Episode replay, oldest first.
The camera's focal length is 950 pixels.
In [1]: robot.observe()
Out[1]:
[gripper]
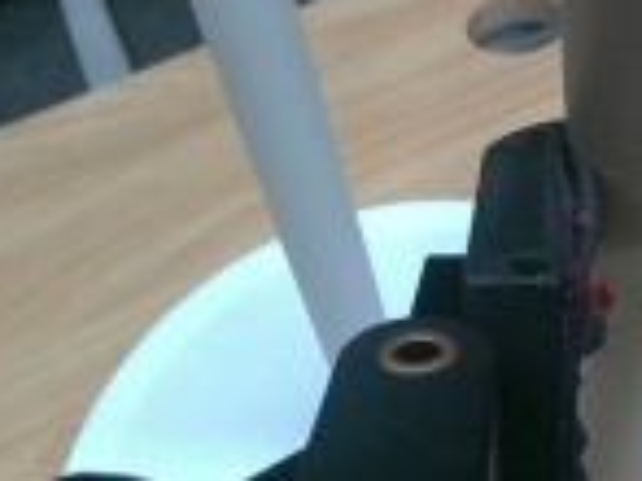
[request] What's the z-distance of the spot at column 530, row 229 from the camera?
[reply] approximately 8.1 cm
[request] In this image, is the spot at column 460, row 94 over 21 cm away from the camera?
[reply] yes
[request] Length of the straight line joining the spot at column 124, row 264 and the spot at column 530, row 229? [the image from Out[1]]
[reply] approximately 33.1 cm
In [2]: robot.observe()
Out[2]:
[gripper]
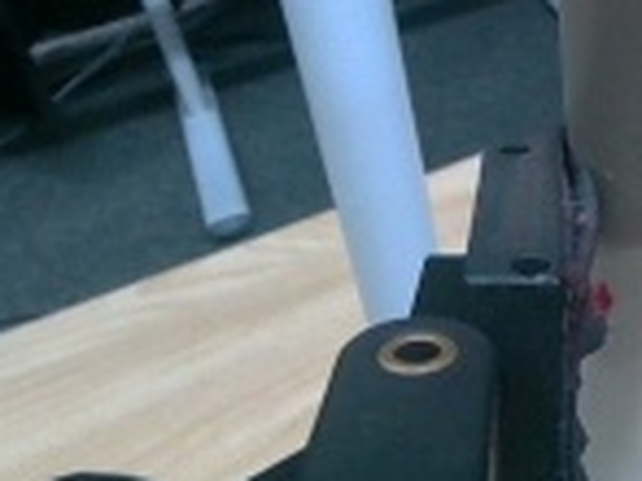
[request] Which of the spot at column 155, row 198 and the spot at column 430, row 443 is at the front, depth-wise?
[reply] the spot at column 430, row 443
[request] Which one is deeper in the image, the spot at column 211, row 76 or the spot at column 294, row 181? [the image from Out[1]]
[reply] the spot at column 211, row 76
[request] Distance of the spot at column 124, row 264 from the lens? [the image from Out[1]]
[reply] approximately 40.0 cm
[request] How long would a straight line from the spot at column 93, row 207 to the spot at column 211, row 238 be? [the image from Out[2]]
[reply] approximately 23.8 cm
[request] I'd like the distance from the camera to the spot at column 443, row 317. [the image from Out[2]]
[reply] approximately 7.8 cm
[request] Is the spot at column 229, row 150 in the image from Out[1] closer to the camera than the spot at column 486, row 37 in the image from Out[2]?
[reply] yes
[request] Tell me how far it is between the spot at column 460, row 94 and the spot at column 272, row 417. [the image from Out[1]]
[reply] approximately 17.4 cm
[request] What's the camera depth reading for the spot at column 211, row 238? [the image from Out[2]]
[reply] approximately 145.1 cm
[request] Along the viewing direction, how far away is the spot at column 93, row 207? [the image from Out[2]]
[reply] approximately 158.8 cm
